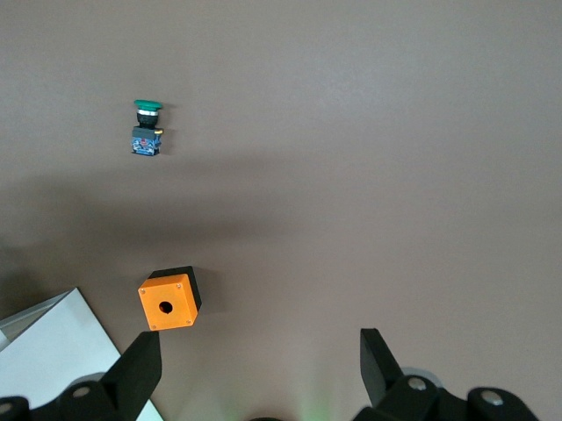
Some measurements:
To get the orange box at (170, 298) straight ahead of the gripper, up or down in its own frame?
down
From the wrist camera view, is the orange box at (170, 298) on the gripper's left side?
yes
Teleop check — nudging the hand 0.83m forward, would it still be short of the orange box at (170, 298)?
no
